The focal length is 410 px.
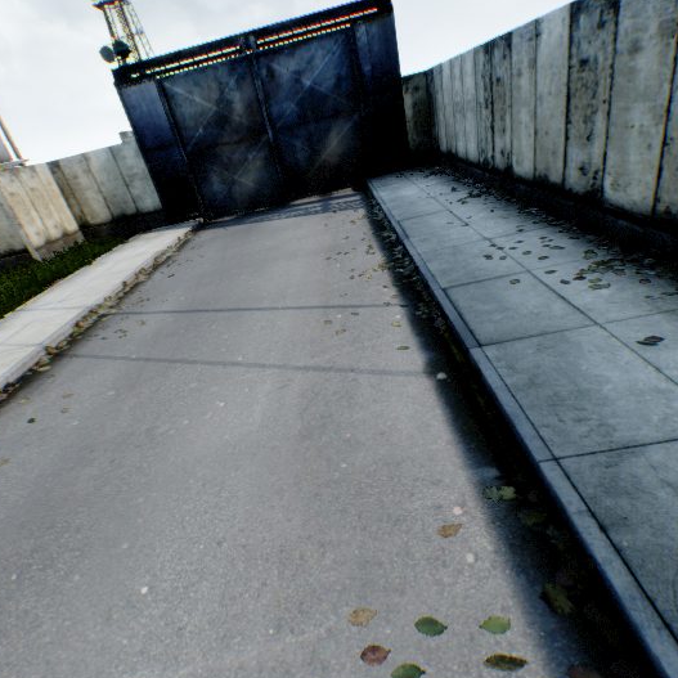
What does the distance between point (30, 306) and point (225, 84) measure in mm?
11362

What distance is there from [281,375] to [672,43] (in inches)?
244

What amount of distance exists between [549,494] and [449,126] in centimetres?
1441

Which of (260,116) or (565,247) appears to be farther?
(260,116)

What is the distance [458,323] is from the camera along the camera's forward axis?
5.51 metres

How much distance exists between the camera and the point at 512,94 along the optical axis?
30.4 feet

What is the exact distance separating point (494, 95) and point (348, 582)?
1125 cm

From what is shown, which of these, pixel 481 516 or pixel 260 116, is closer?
pixel 481 516

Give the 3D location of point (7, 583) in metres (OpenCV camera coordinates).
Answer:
(-2.94, 2.16, 3.56)

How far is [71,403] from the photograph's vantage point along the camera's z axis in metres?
6.23

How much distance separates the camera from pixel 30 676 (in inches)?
112

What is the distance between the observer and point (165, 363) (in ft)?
22.2

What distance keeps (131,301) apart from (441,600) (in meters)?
9.91

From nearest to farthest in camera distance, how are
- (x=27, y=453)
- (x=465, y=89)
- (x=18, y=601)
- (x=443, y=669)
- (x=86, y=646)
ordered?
(x=443, y=669) < (x=86, y=646) < (x=18, y=601) < (x=27, y=453) < (x=465, y=89)

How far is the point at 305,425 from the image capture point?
4.63 meters

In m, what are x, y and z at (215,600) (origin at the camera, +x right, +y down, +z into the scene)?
(-0.93, 1.96, 3.05)

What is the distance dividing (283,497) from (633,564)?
2.63 m

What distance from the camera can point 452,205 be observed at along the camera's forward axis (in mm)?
11034

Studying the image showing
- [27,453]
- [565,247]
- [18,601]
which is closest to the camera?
[18,601]

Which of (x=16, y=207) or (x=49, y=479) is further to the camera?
(x=16, y=207)

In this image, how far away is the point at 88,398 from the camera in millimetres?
6263

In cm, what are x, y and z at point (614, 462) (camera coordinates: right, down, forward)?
(210, 94, 318)

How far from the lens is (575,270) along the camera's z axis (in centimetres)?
614
